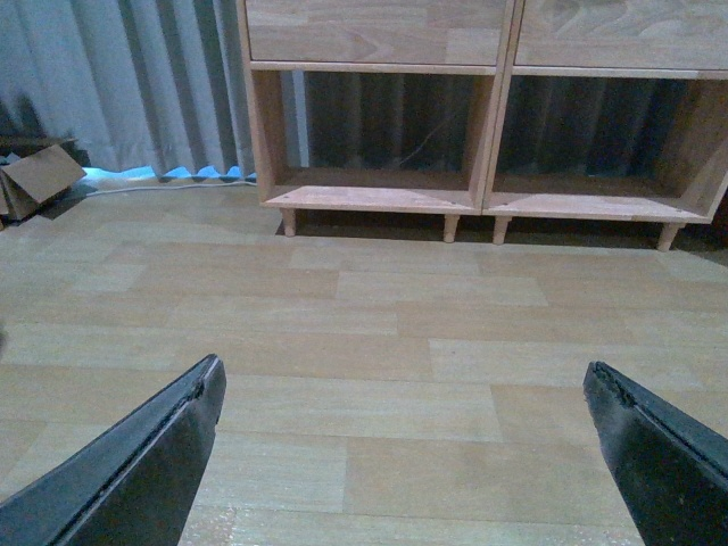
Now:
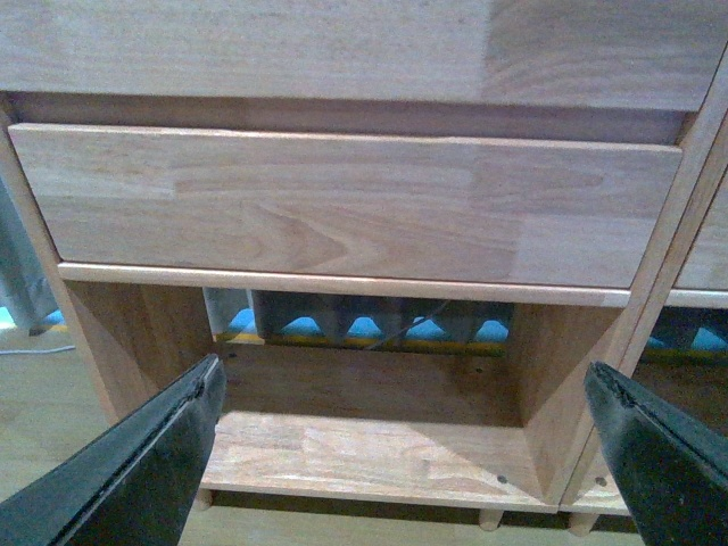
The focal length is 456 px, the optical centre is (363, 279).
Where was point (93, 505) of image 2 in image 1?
on the gripper
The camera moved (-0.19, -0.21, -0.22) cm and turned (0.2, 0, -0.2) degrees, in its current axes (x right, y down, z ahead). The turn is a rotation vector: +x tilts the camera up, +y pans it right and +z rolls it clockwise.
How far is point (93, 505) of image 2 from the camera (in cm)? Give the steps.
In image 1: it moves with the camera, so can't triangulate
Estimated depth ≈ 6.1 cm
